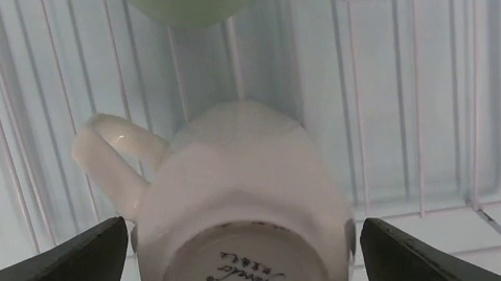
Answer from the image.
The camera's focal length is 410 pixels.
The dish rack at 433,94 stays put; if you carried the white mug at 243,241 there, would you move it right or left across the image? right
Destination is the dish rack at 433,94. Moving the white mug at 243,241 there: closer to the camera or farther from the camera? farther
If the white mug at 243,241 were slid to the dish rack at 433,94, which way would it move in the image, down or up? up
